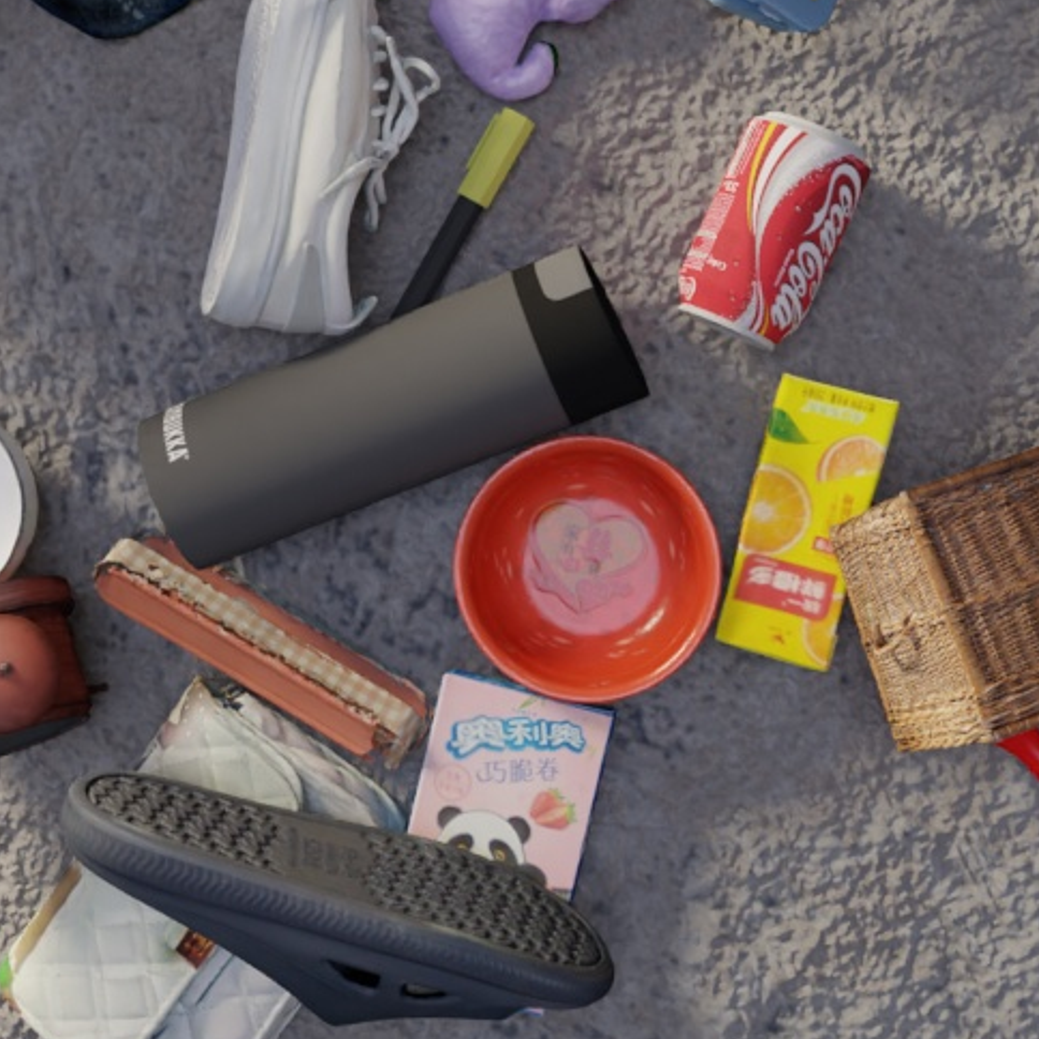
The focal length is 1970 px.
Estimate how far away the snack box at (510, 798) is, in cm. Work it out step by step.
Opposite edges: (604, 708), (558, 899)
Actual size across the line of sight ≈ 9.8 cm
Size in the image = √((604 − 558)² + (899 − 708)²) = 196 px
Distance from the camera = focal length × actual size ÷ size in the image = 1970 × 9.8 ÷ 196 = 98.5 cm
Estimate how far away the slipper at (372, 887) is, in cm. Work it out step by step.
Opposite edges: (62, 841), (616, 970)
Actual size across the line of sight ≈ 26.0 cm
Size in the image = √((616 − 62)² + (970 − 841)²) = 569 px
Distance from the camera = focal length × actual size ÷ size in the image = 1970 × 26.0 ÷ 569 = 90.0 cm
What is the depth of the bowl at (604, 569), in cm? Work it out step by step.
Opposite edges: (452, 569), (722, 569)
Actual size across the line of sight ≈ 13.4 cm
Size in the image = 722 − 452 = 270 px
Distance from the camera = focal length × actual size ÷ size in the image = 1970 × 13.4 ÷ 270 = 97.8 cm
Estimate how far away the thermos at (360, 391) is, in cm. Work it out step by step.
Opposite edges: (153, 507), (618, 316)
Actual size across the line of sight ≈ 24.9 cm
Size in the image = √((618 − 153)² + (507 − 316)²) = 503 px
Distance from the camera = focal length × actual size ÷ size in the image = 1970 × 24.9 ÷ 503 = 97.5 cm
